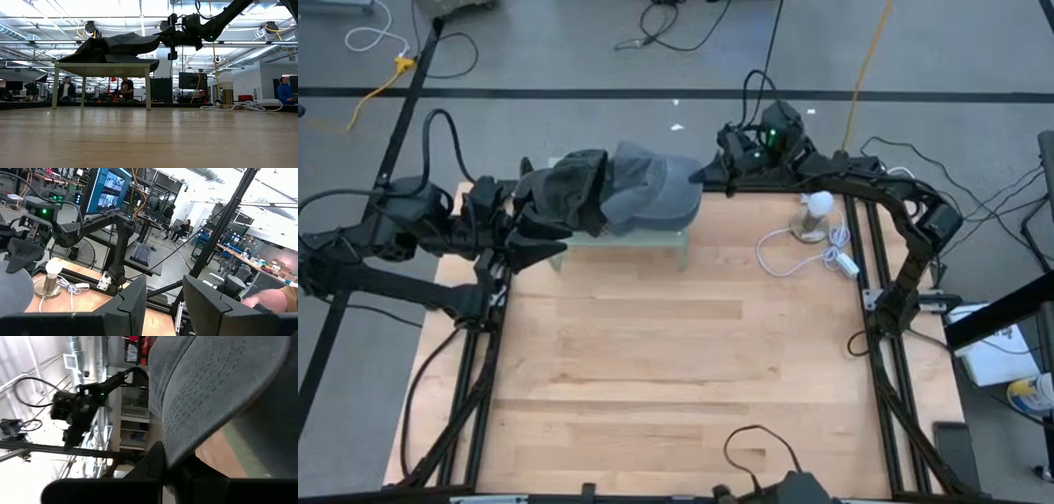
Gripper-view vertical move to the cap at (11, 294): down
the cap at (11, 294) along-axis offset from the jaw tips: 15cm
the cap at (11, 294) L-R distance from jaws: 29cm left
